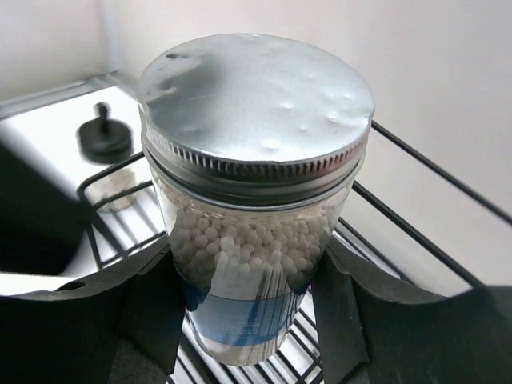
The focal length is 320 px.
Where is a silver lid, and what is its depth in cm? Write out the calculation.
Location: (254, 119)
Edge pixels: (142, 119), (370, 119)
Span in the image = 370 - 142 = 228 px
True span ≈ 4.9 cm
Depth = focal length * true span / span in the image = 320 * 4.9 / 228 = 6.9 cm
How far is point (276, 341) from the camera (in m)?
0.140
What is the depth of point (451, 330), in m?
0.041
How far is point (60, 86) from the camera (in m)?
0.619
